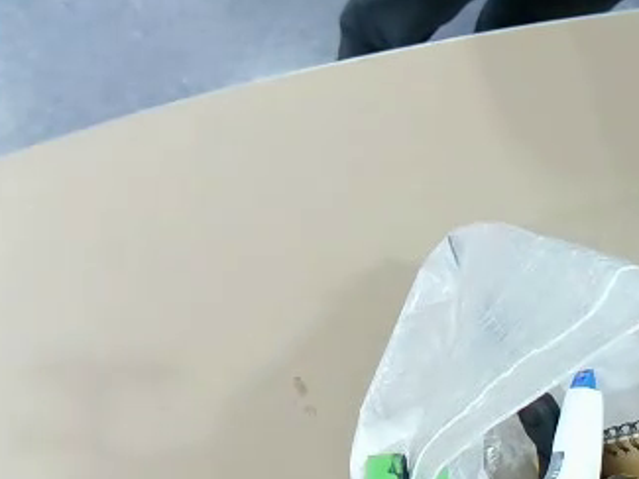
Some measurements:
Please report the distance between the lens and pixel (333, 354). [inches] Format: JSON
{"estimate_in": 14.4}
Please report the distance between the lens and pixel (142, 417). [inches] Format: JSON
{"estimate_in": 14.0}
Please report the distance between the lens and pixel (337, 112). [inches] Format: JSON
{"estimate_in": 15.7}
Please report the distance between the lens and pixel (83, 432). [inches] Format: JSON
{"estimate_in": 13.9}
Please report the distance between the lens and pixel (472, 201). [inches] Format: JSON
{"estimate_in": 15.3}
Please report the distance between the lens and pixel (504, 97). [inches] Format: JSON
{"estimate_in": 15.9}
